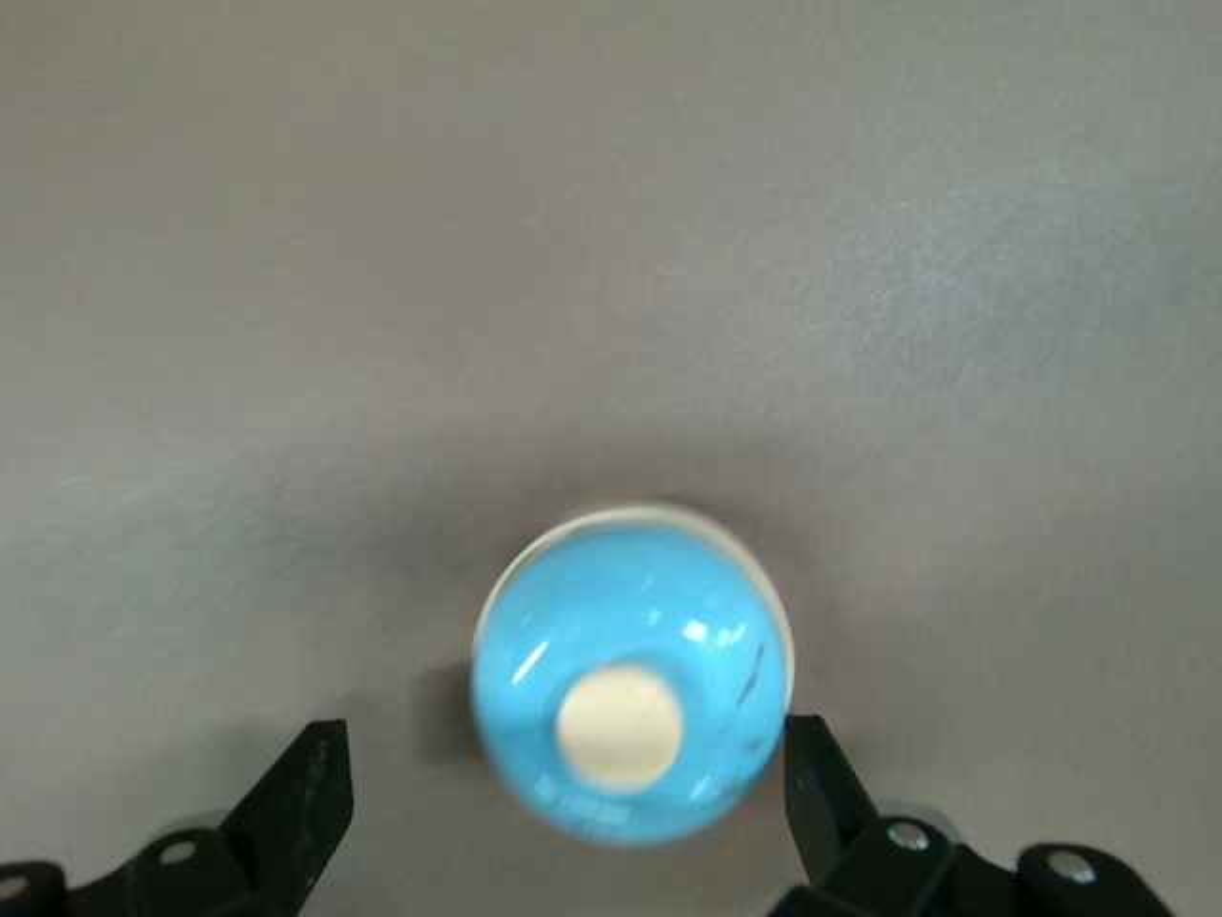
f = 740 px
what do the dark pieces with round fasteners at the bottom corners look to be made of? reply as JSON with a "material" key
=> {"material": "black plastic or coated metal"}
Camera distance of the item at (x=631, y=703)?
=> approx. 0.126 m
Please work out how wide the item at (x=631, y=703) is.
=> approx. 0.059 m
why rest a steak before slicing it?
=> Resting helps it hold on to more of its juices when you cut it.
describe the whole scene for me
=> A glossy, round blue object with a cream circle on it and a cream rim sits on a plain grey-brown surface. Two black gripper fingers come in from the bottom corners, with the right one right beside the object. Nothing else is on the surface.
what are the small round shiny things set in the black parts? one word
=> Screws
